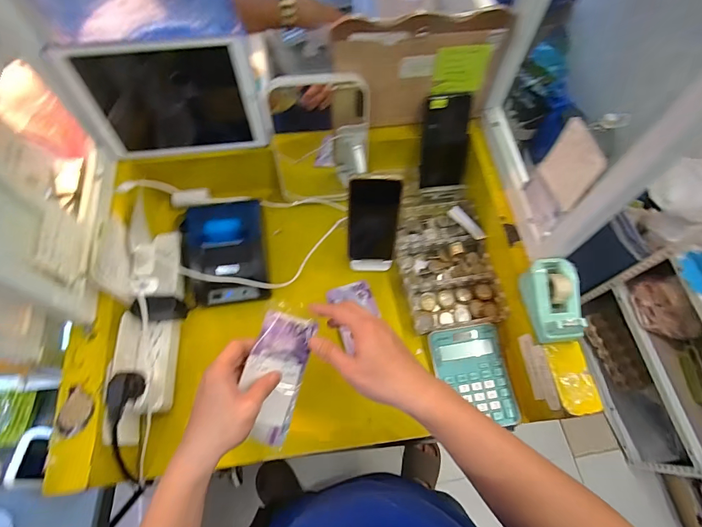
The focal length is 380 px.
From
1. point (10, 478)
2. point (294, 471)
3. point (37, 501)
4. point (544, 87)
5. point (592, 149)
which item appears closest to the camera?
point (592, 149)

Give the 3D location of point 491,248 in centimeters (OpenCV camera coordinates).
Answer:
(22.3, -2.3, 60.0)

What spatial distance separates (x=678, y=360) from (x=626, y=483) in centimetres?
48.0

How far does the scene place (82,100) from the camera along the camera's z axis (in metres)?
0.517

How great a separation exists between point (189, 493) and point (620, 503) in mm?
1524

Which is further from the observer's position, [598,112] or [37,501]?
[598,112]

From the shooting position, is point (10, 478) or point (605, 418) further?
point (605, 418)

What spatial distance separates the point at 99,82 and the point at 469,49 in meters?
0.595

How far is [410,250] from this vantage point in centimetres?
62.5

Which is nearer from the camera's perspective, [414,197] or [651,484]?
[414,197]

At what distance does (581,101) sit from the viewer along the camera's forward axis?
183.4 cm

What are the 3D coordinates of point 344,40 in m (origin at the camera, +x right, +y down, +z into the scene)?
(-0.008, -0.286, 0.497)

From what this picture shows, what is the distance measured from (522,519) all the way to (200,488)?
0.986 feet

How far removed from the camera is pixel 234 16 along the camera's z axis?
0.601 m

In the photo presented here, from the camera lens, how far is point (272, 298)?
0.608 metres

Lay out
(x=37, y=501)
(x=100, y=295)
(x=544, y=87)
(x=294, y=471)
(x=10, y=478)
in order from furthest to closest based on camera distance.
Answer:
1. (x=544, y=87)
2. (x=294, y=471)
3. (x=37, y=501)
4. (x=10, y=478)
5. (x=100, y=295)

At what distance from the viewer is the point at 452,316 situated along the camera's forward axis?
0.581m

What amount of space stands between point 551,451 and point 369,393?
1278 mm

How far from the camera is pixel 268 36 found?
125.7 cm

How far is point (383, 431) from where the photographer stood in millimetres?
528

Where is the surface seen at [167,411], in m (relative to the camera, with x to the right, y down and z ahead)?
(-0.253, 0.204, 0.520)

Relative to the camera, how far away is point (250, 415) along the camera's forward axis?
40.2cm

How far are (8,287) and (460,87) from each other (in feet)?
2.099
